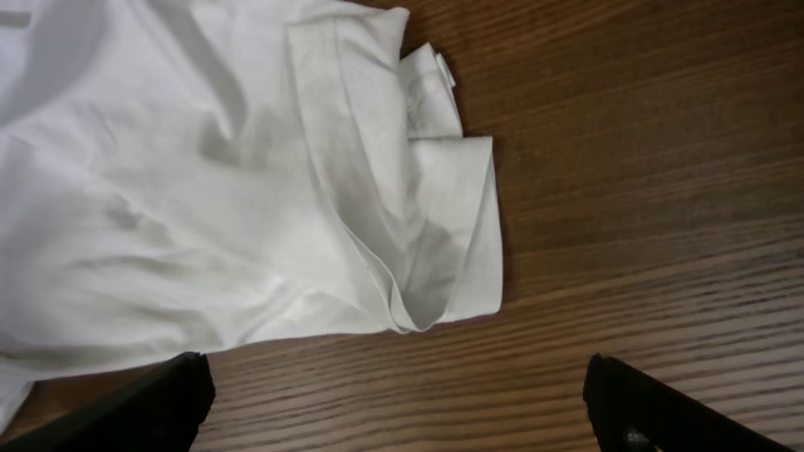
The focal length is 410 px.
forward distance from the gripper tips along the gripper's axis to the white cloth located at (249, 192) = 0.146 m.
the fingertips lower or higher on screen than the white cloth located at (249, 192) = Lower.
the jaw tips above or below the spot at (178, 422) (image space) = Above.
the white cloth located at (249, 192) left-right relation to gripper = Left.
